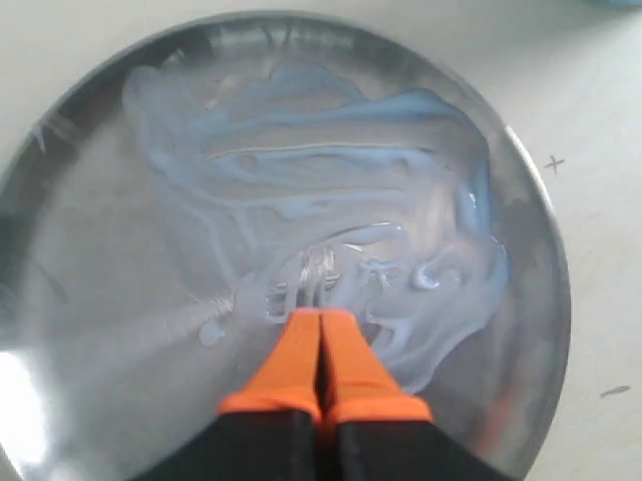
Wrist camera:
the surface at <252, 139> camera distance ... 23.7cm.
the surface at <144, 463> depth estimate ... 21.8cm.
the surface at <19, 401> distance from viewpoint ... 21.8cm.
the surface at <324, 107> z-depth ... 23.8cm.
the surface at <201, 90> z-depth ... 24.0cm.
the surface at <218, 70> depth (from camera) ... 24.0cm.
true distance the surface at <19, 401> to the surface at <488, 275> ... 21.5cm.
